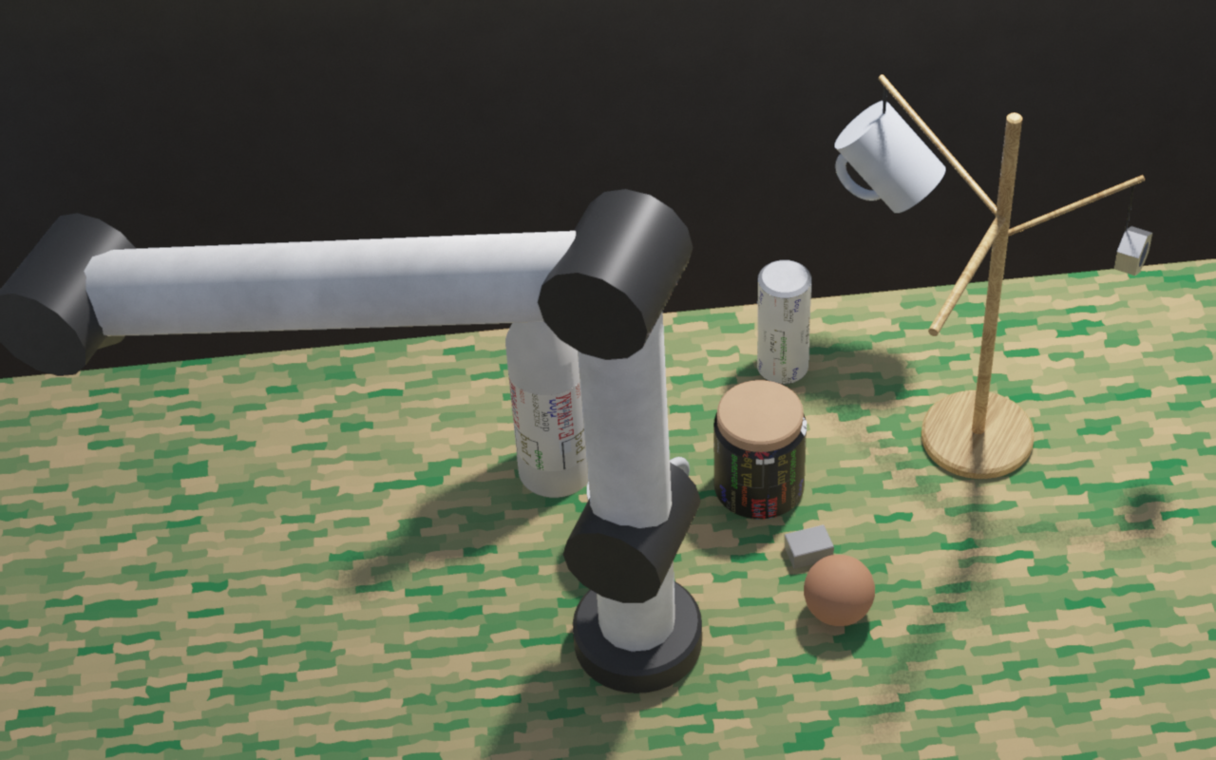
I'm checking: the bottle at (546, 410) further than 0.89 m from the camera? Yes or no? Yes
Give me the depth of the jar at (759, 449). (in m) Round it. 2.2 m
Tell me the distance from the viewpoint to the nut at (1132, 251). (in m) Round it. 2.1 m
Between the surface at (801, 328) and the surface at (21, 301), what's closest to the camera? The surface at (21, 301)
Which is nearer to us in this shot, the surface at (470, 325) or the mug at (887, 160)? The mug at (887, 160)
